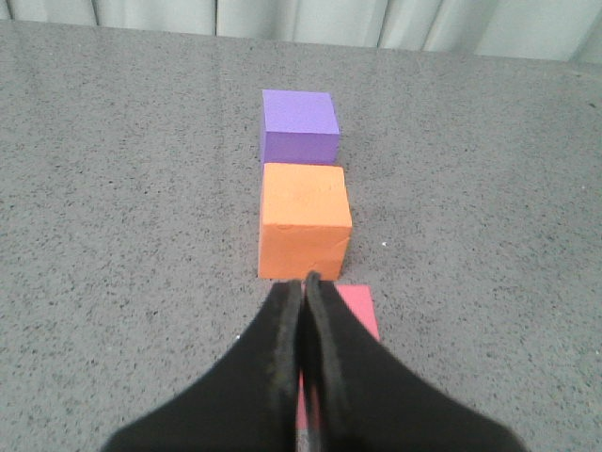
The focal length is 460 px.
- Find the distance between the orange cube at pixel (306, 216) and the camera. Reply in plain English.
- Along the camera's viewing axis, the orange cube at pixel (306, 216) is 0.305 metres out.
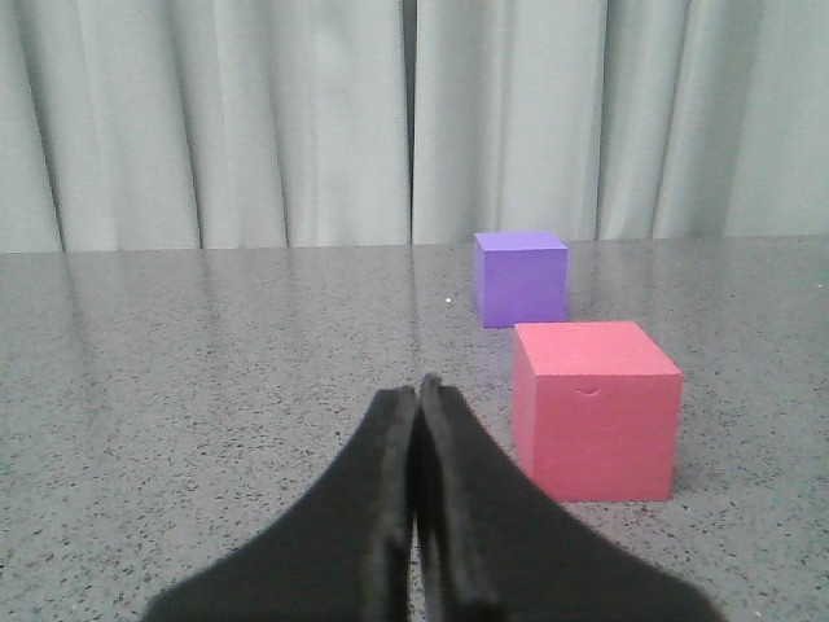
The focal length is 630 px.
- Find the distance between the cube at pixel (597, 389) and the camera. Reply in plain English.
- Along the camera's viewing axis, the cube at pixel (597, 389) is 0.260 metres out.
